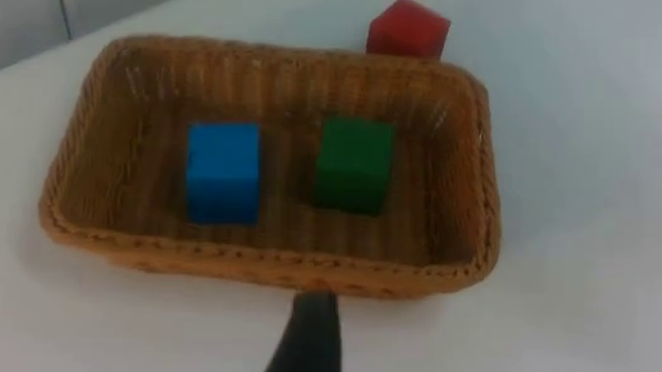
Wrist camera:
What is the true length of the blue cube @ (223, 149), not its size in pixels? No need to be exact.
7 centimetres.
how long is the basket actually, not in the image
No need to be exact.
29 centimetres.
Looking at the blue cube @ (223, 149), how wide is it? No need to be exact.
5 centimetres.
Could you tell me whether the green cube @ (351, 183) would fit into a gap 2 centimetres wide?
Nope.
The green cube @ (351, 183) — depth? No need to be exact.
53 centimetres.
